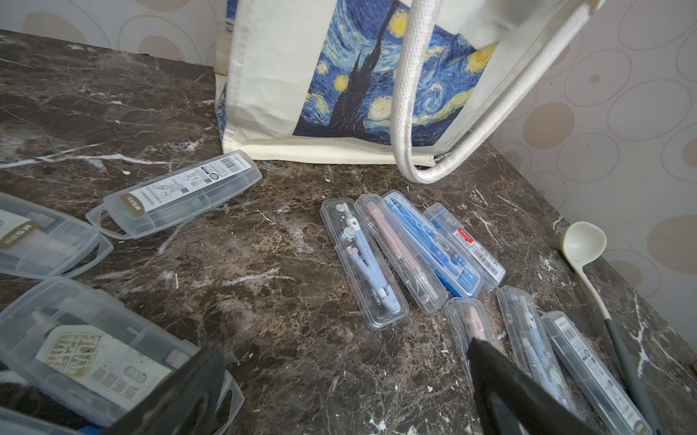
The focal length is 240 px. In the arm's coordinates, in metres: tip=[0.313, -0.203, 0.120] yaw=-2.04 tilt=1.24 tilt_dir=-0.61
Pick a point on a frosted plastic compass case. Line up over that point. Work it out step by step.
Frosted plastic compass case: at (381, 299)
Where the gripper would land: (287, 400)
Error right in the image ≈ 0.073 m
Error up in the image ≈ 0.074 m
Image right, in the arm's axes = (cos(yaw), sin(yaw)) = (cos(-2.04), sin(-2.04)) = (-0.452, -0.892)
Image up, in the arm's axes = (-sin(yaw), cos(yaw)) = (0.892, -0.452)
Move = error right × image right + error up × image up = 0.073 × (-0.452, -0.892) + 0.074 × (0.892, -0.452) = (0.033, -0.099) m
Goal = tip + move = (0.313, -0.203) + (0.033, -0.099) = (0.346, -0.302) m
Length of the move = √(0.033² + (-0.099)²) = 0.104 m
Lined up to begin with (within 0.02 m)? 0.104 ≥ 0.02, so no
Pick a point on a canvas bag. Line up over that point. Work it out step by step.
Canvas bag: at (310, 52)
Where the gripper would land: (287, 400)
Error right in the image ≈ -0.043 m (measured parallel to the ground, though from here the point appears right of the landing spot)
Error up in the image ≈ 0.201 m
Image right, in the arm's axes = (cos(yaw), sin(yaw)) = (cos(-2.04), sin(-2.04)) = (-0.452, -0.892)
Image up, in the arm's axes = (-sin(yaw), cos(yaw)) = (0.892, -0.452)
Move = error right × image right + error up × image up = -0.043 × (-0.452, -0.892) + 0.201 × (0.892, -0.452) = (0.199, -0.052) m
Goal = tip + move = (0.313, -0.203) + (0.199, -0.052) = (0.512, -0.255) m
Length of the move = √(0.199² + (-0.052)²) = 0.206 m
Lined up to begin with (within 0.02 m)? 0.206 ≥ 0.02, so no
